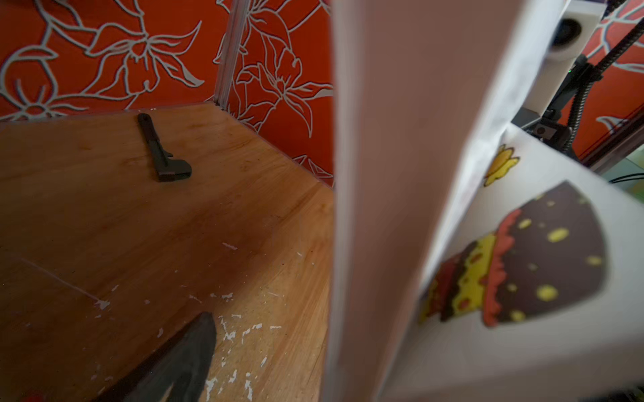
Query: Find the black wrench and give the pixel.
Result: <159, 151>
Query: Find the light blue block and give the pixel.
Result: can't see any light blue block
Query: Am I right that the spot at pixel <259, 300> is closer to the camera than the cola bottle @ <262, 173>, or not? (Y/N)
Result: can't see any cola bottle
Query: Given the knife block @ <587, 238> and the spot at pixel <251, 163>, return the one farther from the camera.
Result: not in this picture
